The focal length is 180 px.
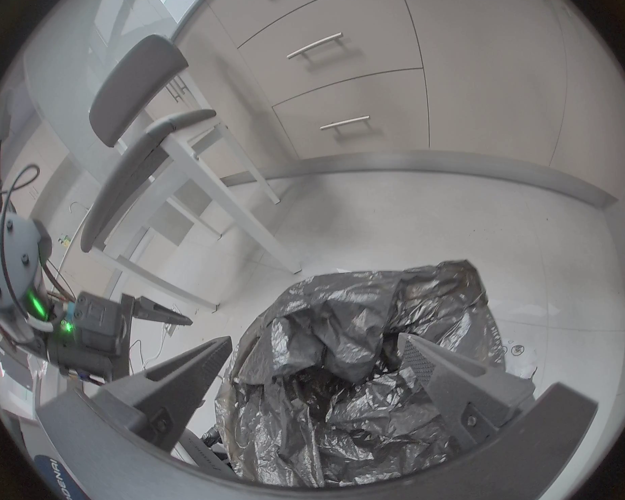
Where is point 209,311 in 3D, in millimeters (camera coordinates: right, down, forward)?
(-351, 210, 525)

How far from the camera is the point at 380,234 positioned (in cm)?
45.2

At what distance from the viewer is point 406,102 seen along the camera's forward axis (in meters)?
0.310

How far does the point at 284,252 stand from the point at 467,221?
0.487 metres

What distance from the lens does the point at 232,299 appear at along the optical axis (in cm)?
53.2

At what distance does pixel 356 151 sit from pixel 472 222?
39.9 centimetres

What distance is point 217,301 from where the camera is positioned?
1.832 ft

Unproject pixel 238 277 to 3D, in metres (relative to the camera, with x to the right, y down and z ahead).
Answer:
(-0.255, 0.096, 0.576)

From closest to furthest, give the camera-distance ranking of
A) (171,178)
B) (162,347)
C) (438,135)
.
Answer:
(171,178) < (438,135) < (162,347)

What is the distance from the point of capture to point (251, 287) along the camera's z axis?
528 millimetres

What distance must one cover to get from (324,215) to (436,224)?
0.339m

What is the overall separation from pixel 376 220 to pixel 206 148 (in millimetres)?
588

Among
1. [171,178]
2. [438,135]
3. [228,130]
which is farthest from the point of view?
[228,130]

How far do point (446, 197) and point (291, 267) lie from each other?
0.491 meters

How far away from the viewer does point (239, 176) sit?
3.159ft

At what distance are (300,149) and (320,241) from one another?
35.1 cm

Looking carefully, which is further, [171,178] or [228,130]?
[228,130]

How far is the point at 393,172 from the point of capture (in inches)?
22.03

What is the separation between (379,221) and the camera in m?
0.476

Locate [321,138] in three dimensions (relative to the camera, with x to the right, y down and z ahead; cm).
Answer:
(3.1, -36.1, 51.1)

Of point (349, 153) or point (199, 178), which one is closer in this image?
point (199, 178)

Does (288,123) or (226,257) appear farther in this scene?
(226,257)

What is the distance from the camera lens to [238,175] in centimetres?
95.6
